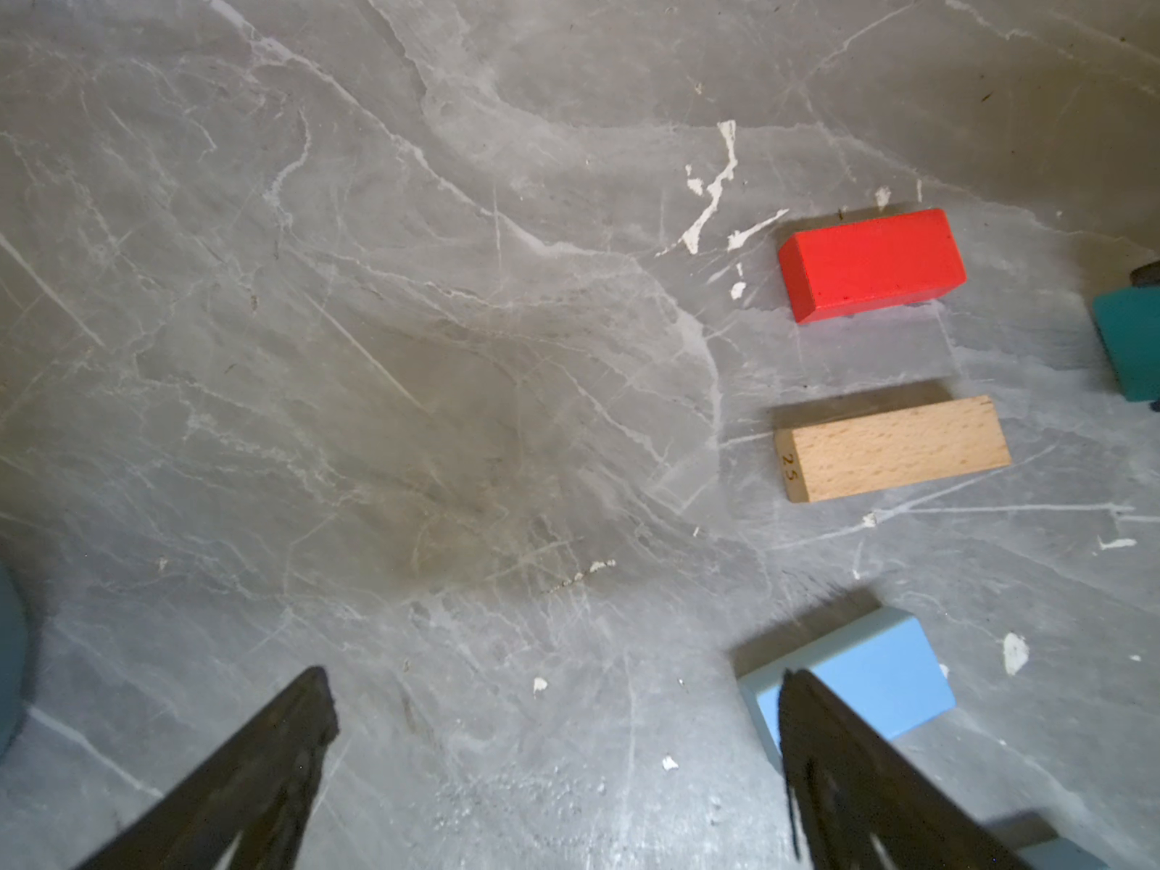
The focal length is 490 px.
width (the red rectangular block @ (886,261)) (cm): 3.1
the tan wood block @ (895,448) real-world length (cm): 7.6
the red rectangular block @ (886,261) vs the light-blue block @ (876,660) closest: light-blue block
